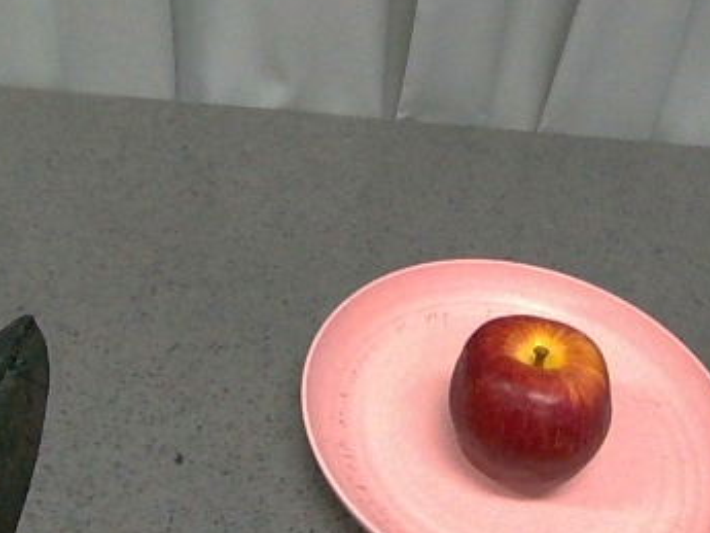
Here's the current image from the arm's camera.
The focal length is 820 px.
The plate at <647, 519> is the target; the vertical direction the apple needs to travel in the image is down.
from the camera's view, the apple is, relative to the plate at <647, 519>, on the left.
